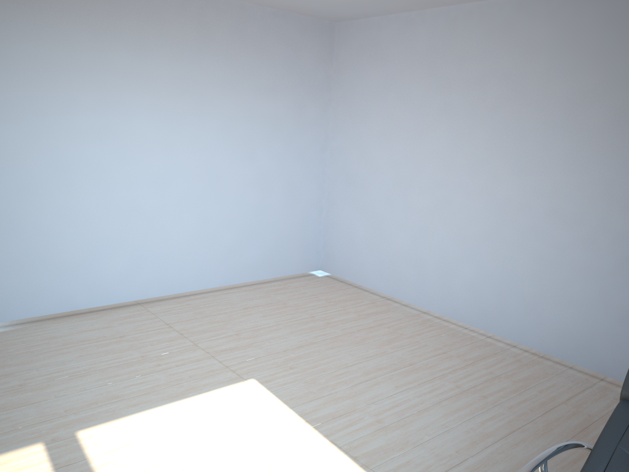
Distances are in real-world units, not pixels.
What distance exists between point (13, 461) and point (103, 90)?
3055 mm

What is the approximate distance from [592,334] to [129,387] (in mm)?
3470

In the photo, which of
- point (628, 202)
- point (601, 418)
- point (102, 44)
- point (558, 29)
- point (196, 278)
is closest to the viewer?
point (601, 418)

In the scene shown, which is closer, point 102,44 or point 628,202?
point 628,202

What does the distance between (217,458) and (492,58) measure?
3.86 meters

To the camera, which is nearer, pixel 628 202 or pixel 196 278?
pixel 628 202

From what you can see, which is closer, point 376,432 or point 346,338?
point 376,432

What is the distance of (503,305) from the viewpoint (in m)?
4.82

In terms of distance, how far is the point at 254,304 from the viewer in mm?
5459

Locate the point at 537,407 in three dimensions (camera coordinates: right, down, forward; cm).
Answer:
(152, 117, 373)

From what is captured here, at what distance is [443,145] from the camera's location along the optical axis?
5175 millimetres

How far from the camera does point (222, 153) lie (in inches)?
218

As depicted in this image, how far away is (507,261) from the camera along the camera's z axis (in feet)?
15.6

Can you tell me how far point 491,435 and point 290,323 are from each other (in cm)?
215

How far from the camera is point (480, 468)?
3.01 metres

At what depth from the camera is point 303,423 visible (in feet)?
11.0

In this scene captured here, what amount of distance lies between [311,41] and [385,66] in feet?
3.00

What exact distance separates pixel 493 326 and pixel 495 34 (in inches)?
101

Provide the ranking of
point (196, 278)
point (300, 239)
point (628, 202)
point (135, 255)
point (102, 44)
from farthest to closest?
1. point (300, 239)
2. point (196, 278)
3. point (135, 255)
4. point (102, 44)
5. point (628, 202)

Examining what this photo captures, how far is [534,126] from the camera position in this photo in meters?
4.47

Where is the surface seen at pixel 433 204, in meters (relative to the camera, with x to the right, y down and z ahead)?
(1.17, -0.31, 5.32)

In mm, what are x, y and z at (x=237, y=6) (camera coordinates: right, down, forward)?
(-755, -2246, 5333)

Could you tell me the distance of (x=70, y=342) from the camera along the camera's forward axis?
431 cm
